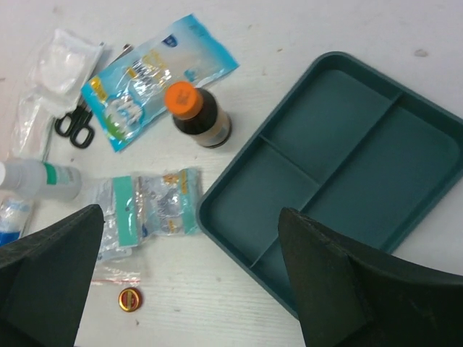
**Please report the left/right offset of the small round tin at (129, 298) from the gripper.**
Left: 2.7 inches.

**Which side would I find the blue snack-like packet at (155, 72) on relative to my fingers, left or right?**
Left.

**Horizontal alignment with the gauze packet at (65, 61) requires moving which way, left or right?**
Left.

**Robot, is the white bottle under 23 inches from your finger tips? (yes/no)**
Yes.

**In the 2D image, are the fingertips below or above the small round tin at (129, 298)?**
Above.

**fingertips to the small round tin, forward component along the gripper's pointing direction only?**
Approx. 1.3 inches.

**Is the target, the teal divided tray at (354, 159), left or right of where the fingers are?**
Right.

